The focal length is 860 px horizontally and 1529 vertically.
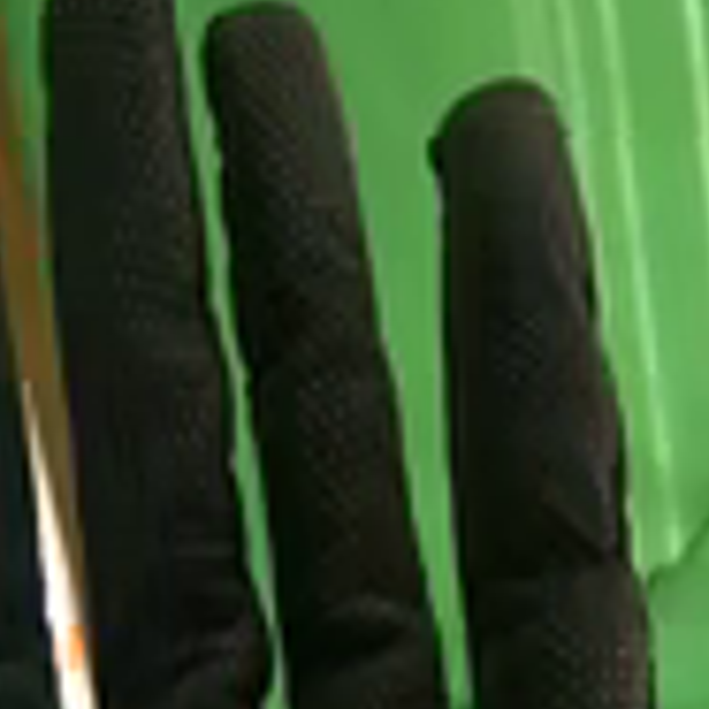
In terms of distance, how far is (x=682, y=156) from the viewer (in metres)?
1.255

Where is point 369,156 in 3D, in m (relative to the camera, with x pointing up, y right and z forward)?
(0.159, 0.019, 1.272)

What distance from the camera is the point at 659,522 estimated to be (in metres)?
1.282

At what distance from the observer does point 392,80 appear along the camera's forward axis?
49.69 inches

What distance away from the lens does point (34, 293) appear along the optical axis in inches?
16.76

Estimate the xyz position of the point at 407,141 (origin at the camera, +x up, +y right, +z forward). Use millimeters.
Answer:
(170, 74, 1269)

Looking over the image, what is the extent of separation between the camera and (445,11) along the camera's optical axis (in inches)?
49.29

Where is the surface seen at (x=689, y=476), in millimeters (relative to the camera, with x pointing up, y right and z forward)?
(-103, 486, 1278)

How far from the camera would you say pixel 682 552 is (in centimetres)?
128.1

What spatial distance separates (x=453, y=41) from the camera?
1.255 m

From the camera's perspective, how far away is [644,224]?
126.6cm

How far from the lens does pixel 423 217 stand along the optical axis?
1273mm
